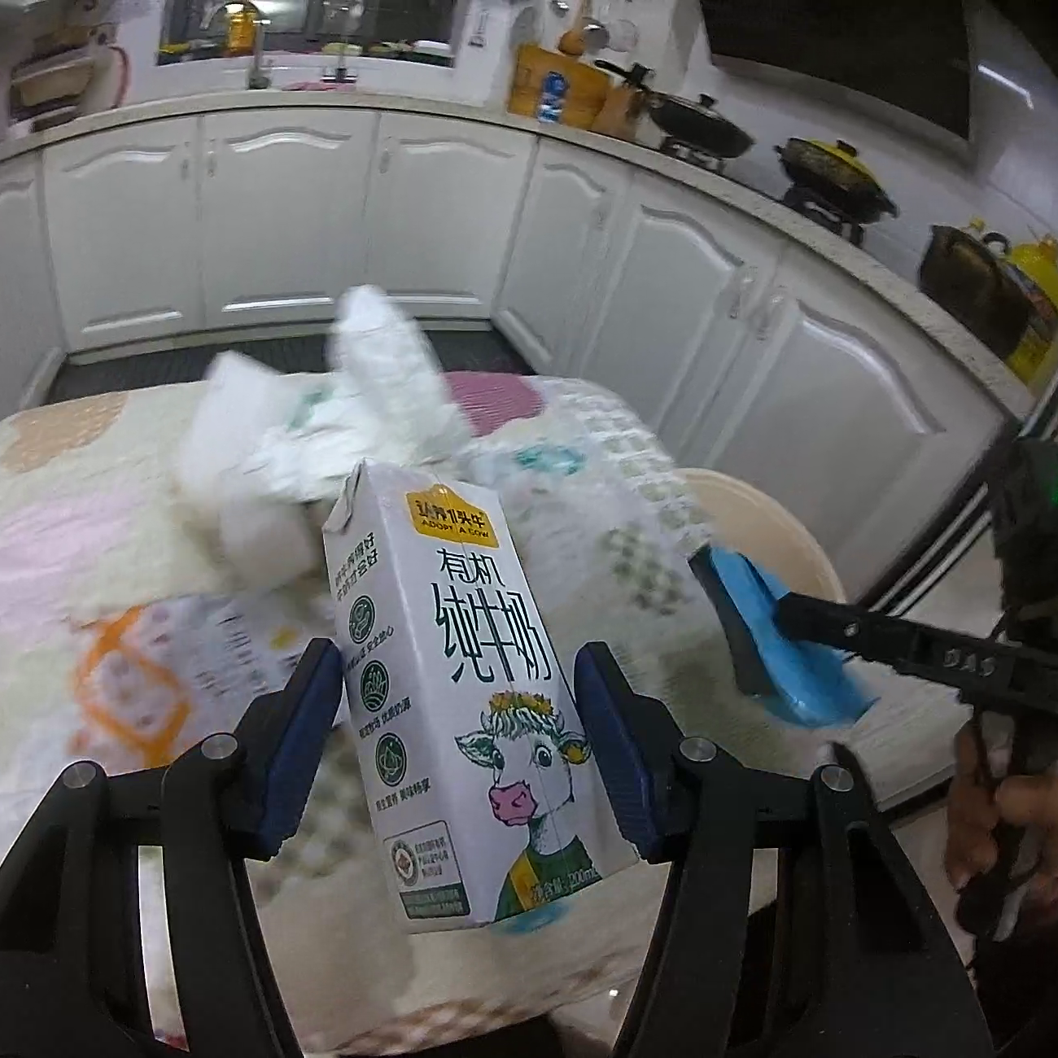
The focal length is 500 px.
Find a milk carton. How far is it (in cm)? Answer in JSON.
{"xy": [489, 810], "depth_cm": 8.7}
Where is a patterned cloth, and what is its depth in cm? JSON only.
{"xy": [55, 526], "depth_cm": 23.3}
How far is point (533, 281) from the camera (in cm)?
129.6
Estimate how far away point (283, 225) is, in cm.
109.6
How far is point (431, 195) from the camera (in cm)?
116.7
